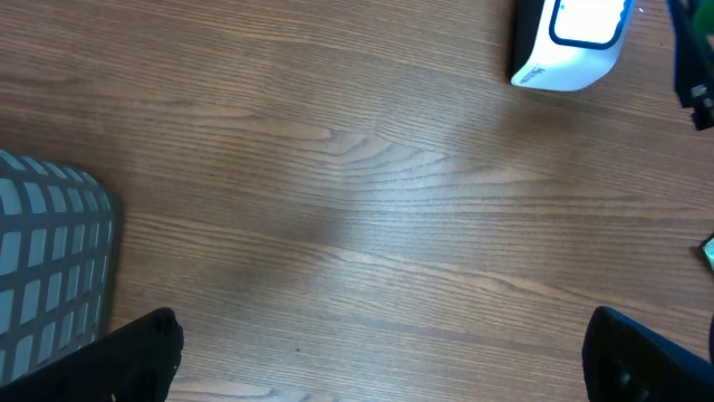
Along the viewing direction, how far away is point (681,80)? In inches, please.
10.0 in.
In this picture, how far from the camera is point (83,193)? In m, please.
0.286 m.
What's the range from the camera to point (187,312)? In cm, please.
37.8 cm.
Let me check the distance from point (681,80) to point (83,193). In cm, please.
45.5 cm.
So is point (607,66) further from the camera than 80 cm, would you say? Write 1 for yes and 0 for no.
0
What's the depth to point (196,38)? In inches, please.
14.8 in.
